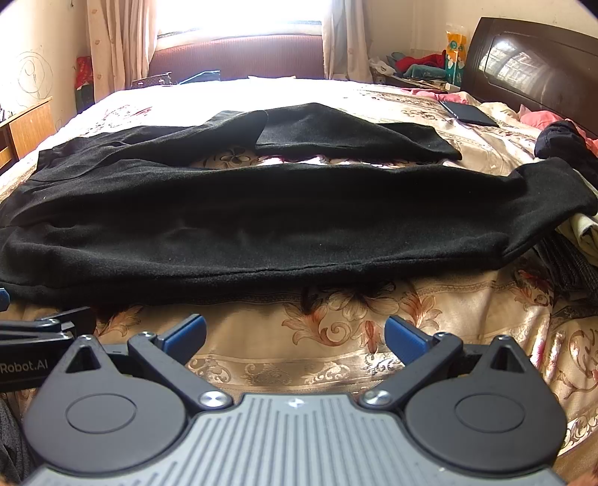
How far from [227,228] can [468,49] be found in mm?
1720

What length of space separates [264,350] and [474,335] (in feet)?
0.48

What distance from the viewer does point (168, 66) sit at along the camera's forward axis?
1.64 meters

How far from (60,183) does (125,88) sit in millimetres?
2026

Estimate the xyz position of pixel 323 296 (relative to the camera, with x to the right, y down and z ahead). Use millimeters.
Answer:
(20, 32, 190)

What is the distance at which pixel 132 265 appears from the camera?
183 mm

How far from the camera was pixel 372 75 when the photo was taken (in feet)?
5.62

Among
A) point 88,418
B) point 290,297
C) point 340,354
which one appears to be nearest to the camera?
point 88,418

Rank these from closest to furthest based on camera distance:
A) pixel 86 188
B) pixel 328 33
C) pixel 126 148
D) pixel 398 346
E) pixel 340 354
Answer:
pixel 398 346 → pixel 340 354 → pixel 86 188 → pixel 126 148 → pixel 328 33

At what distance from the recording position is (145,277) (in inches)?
7.07

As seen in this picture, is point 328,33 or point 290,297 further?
point 328,33

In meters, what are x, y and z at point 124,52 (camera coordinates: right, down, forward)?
(-1.319, -1.540, 1.447)

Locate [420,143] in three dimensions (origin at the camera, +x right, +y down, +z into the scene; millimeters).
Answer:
(222, -188, 429)

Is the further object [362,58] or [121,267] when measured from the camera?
[362,58]

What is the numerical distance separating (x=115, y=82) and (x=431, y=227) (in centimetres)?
240.2

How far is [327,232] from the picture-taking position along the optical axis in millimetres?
235

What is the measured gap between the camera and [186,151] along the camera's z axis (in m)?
0.35

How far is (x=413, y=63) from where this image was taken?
147.9 cm

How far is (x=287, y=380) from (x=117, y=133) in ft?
1.72

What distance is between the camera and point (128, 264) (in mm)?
184

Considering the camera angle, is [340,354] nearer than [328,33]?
Yes

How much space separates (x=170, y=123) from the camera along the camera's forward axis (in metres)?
0.52

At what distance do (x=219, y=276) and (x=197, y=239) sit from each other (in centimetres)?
6.2
